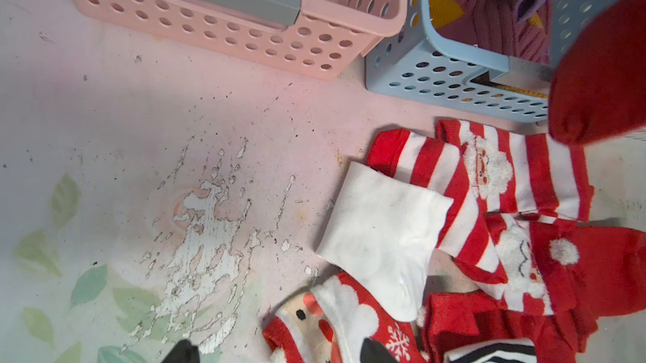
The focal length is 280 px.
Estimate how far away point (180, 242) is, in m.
0.197
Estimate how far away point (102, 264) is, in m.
0.183
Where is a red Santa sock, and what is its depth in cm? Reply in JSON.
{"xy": [528, 175], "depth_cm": 27.4}
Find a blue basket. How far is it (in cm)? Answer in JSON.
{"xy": [423, 67], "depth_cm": 20.7}
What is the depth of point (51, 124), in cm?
18.8
